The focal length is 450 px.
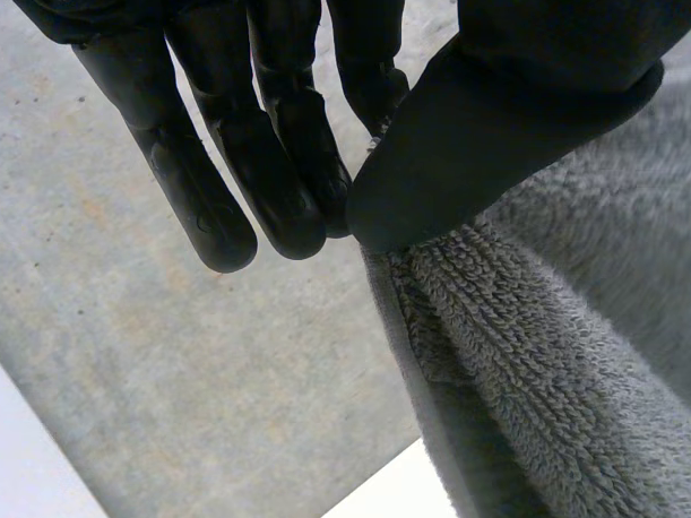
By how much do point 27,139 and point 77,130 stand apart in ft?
0.23

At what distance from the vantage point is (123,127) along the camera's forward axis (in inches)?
26.94

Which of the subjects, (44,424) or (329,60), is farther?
(329,60)

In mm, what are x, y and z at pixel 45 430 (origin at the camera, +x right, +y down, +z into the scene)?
(-424, 242, 621)

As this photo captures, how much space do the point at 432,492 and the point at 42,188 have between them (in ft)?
2.31

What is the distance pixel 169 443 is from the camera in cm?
65.7

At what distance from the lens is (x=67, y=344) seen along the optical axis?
64.3 cm

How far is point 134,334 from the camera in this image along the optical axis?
2.168 ft

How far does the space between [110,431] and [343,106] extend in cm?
62.2

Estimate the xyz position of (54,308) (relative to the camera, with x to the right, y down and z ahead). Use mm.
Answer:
(-424, 72, 644)

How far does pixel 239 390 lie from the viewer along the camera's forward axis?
2.237 feet

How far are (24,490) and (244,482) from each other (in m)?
0.28

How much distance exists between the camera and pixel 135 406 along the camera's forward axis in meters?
0.65

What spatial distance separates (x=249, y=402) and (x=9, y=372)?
0.34 meters

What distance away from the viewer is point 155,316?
66.8cm

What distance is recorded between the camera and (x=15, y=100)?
0.66 meters

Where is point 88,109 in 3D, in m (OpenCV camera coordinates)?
(-0.392, -0.229, 0.677)

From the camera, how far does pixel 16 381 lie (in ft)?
2.05

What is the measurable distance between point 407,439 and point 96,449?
472 millimetres
